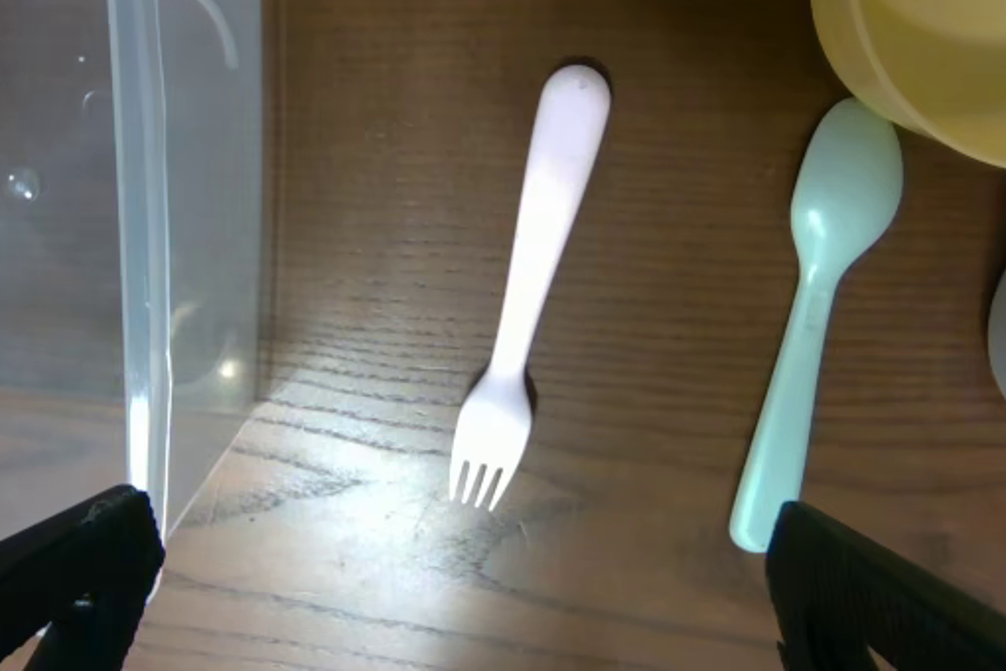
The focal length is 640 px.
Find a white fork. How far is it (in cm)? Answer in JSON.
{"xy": [492, 427], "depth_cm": 22.4}
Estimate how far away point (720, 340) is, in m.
0.220
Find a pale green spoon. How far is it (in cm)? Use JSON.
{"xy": [847, 190], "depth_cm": 19.8}
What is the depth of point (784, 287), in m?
0.214
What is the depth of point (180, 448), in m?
0.244
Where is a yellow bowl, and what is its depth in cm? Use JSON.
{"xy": [953, 36], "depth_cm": 19.3}
